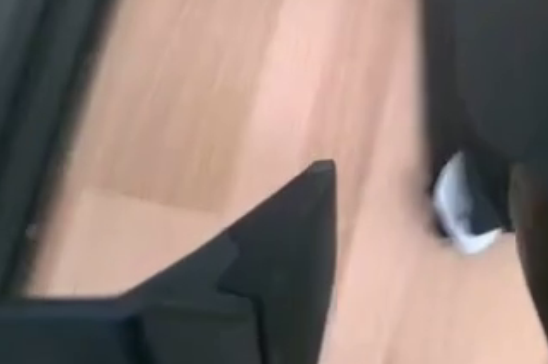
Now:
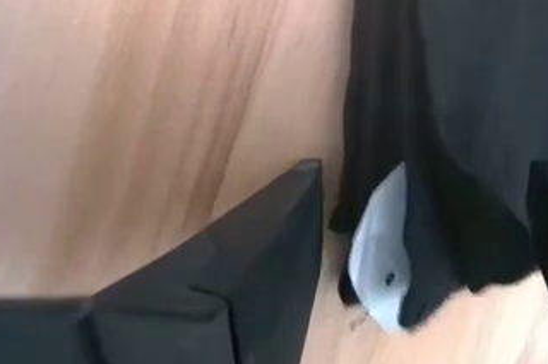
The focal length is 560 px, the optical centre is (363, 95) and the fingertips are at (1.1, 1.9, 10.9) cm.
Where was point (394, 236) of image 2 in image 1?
[458, 194]
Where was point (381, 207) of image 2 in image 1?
[452, 176]
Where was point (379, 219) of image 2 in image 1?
[452, 183]
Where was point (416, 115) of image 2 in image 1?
[462, 126]
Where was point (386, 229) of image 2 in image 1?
[456, 188]
